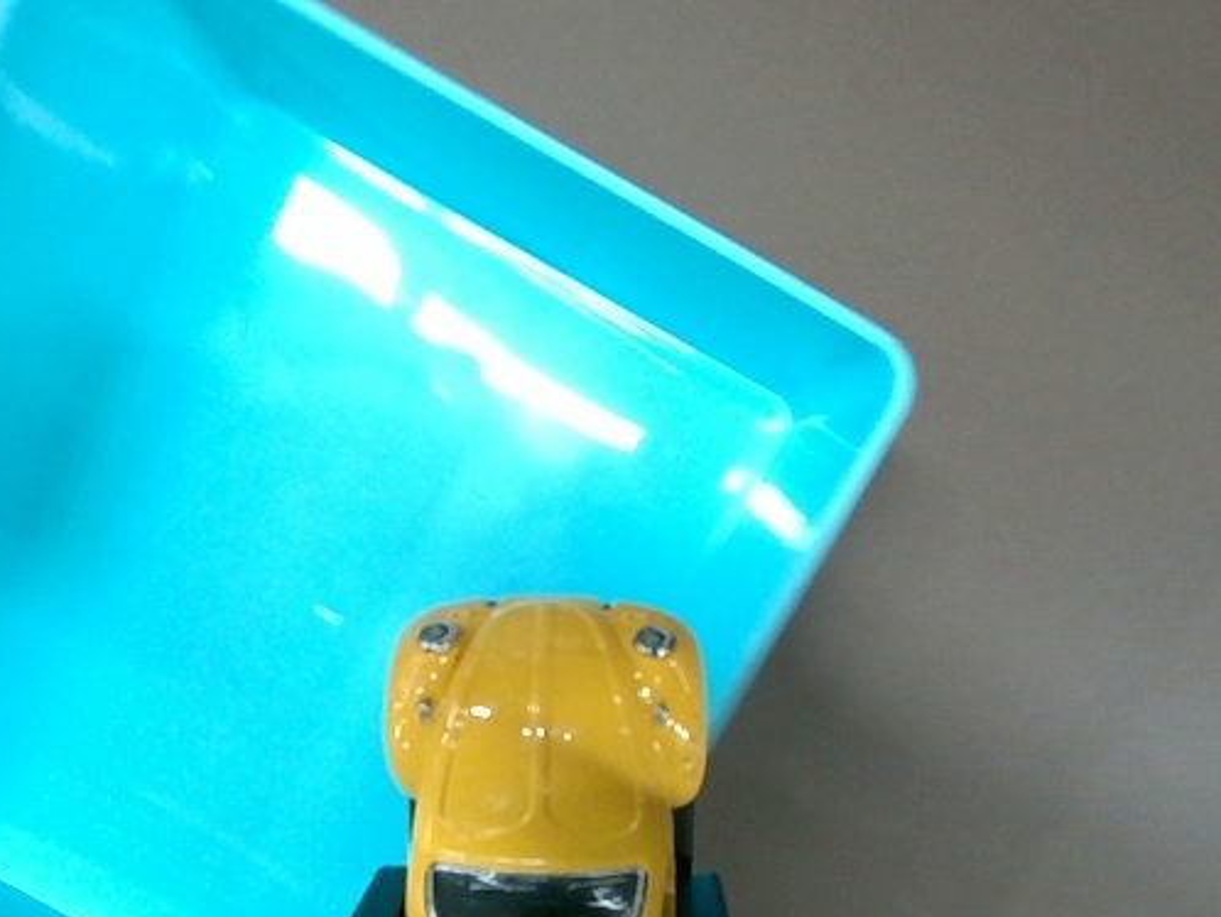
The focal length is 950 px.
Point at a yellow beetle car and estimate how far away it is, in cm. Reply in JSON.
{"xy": [545, 724], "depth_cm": 13.4}
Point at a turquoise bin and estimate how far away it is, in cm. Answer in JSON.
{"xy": [246, 349], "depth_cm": 33.0}
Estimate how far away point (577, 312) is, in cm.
32.8
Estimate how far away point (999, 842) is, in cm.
35.1
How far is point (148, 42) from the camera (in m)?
0.27
